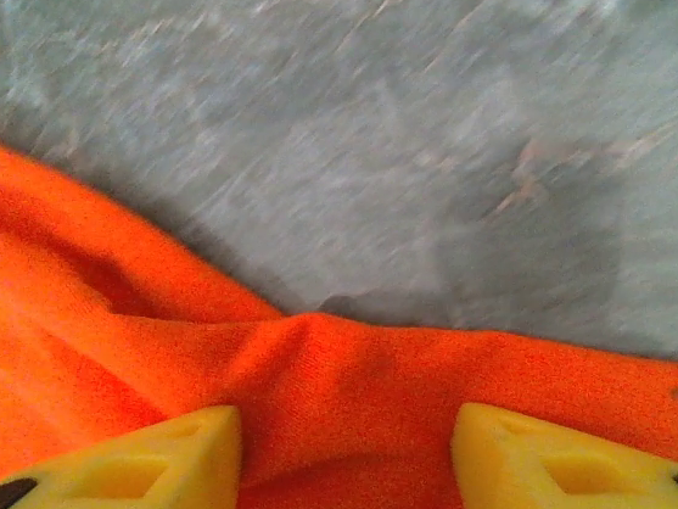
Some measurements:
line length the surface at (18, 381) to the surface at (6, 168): 0.05 meters
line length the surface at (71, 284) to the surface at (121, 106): 0.04 meters
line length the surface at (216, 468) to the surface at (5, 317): 0.07 meters
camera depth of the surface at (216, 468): 0.08 meters
